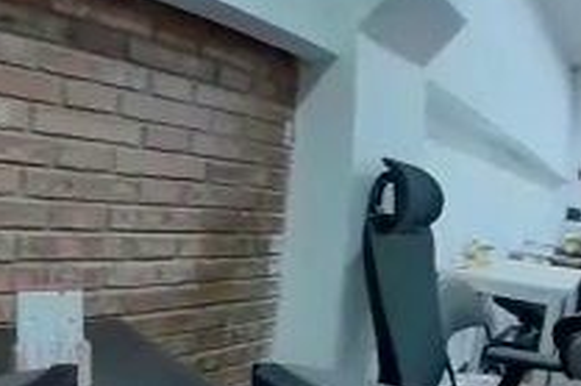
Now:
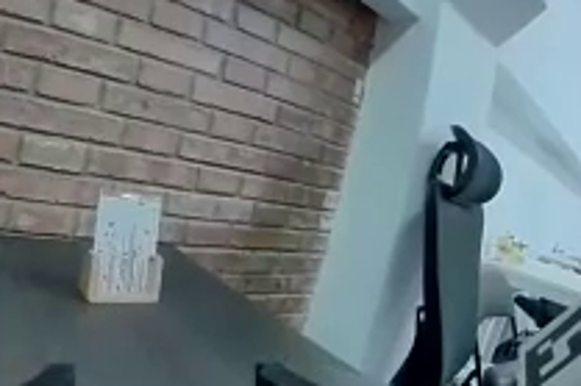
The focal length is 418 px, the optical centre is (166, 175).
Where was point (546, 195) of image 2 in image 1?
[506, 192]
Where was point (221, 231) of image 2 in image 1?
[165, 295]
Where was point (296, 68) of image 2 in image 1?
[219, 123]
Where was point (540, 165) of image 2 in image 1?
[494, 164]
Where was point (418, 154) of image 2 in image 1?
[354, 188]
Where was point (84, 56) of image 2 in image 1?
[1, 147]
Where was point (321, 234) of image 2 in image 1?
[271, 279]
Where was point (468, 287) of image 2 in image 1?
[425, 311]
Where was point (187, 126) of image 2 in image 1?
[115, 198]
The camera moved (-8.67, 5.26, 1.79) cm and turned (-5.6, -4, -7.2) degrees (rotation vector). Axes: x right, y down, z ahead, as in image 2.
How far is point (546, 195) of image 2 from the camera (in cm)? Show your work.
In image 1: (506, 192)
Lens distortion: too large to triangulate
Depth by eye ≈ 220.8 cm
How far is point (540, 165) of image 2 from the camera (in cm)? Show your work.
In image 1: (494, 164)
Lens distortion: too large to triangulate
Depth by eye ≈ 204.4 cm
